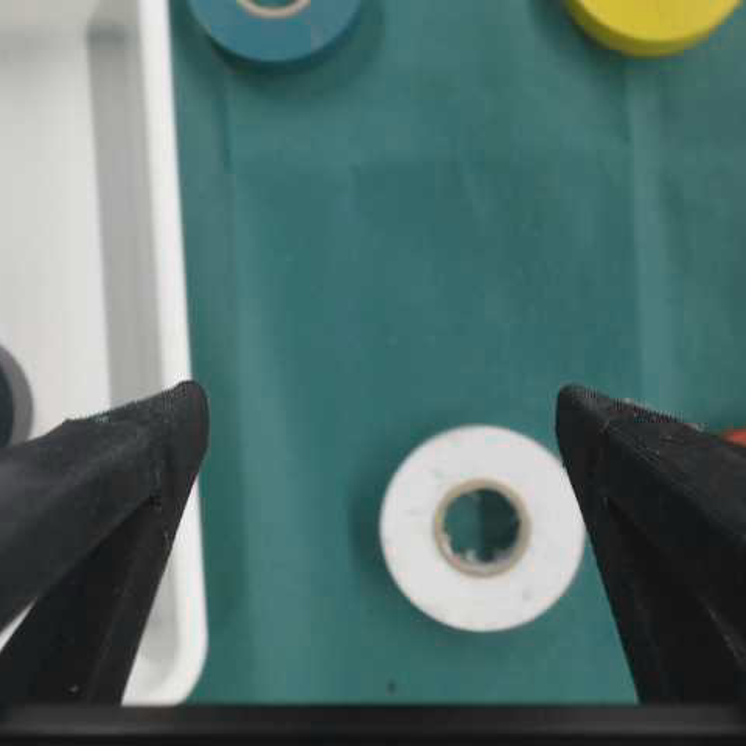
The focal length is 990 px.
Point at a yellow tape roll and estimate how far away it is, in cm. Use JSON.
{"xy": [631, 27], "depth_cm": 37.9}
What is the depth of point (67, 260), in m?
0.40
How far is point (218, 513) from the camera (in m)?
0.40
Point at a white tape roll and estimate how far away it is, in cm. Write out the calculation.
Pixel: (470, 594)
Opposite edges: (447, 431), (512, 626)
Span in pixels = sqrt((512 - 447)**2 + (626 - 431)**2) = 206 px
True span ~ 7.7 cm
Distance = focal length * true span / span in pixels = 990 * 7.7 / 206 = 37.0 cm
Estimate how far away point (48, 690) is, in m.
0.12
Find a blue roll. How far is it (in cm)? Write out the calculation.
Pixel: (255, 30)
Opposite edges: (207, 31), (344, 31)
Span in pixels = 344 - 207 = 137 px
True span ~ 5.4 cm
Distance = focal length * true span / span in pixels = 990 * 5.4 / 137 = 39.0 cm
